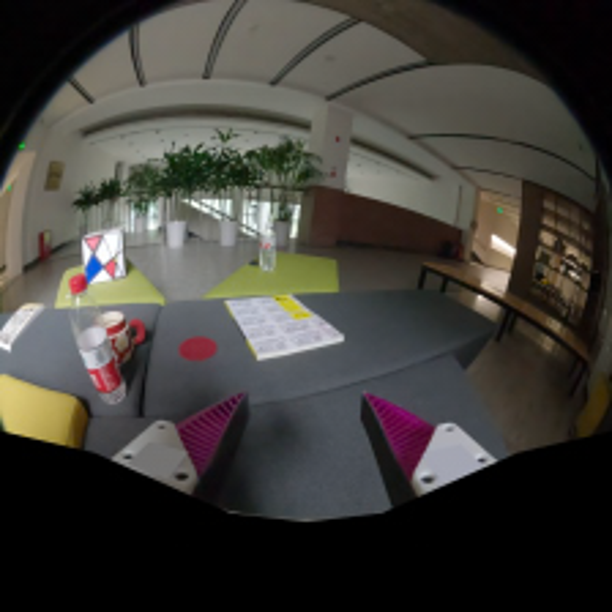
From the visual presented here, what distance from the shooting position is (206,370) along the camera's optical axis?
1.451 ft

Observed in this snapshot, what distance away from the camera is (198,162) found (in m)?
2.889

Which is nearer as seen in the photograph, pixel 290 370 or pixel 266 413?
pixel 266 413

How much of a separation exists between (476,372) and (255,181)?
391.4 centimetres

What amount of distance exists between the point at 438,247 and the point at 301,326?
7304 mm

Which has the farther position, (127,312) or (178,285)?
(178,285)

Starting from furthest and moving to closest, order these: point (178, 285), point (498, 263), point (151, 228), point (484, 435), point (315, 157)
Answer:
point (498, 263) > point (151, 228) > point (315, 157) > point (178, 285) > point (484, 435)

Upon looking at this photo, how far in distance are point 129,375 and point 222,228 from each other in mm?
3699

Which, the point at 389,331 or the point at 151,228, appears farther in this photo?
the point at 151,228

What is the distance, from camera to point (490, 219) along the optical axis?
6.458 meters

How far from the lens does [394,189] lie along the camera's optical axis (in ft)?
23.480

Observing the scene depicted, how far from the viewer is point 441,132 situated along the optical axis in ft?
11.116

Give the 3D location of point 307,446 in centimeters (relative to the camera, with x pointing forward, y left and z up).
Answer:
(31.3, -0.1, -21.1)

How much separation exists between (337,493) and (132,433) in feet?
1.038

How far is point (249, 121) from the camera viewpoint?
14.031ft

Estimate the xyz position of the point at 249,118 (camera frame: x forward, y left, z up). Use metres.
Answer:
(4.180, 1.321, 4.363)

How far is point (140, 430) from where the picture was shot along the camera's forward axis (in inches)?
10.40

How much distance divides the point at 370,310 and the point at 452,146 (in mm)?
5799

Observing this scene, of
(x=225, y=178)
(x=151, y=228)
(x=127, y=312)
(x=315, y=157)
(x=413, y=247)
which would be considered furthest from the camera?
(x=413, y=247)

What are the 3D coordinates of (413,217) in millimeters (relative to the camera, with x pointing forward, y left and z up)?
(5564, -2838, 2325)

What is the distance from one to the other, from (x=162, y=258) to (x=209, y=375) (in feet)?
10.184

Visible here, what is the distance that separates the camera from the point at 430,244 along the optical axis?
244.52 inches

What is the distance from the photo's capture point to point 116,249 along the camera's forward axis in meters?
0.746
